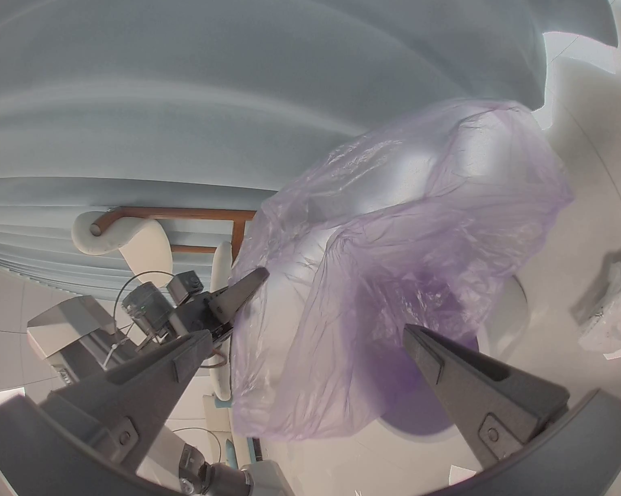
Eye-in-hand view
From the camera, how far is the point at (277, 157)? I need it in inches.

14.1

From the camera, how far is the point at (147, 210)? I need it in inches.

15.7

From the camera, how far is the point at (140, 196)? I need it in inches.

14.9

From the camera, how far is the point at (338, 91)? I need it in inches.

7.7

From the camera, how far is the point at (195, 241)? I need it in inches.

26.7

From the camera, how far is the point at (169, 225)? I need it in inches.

22.9

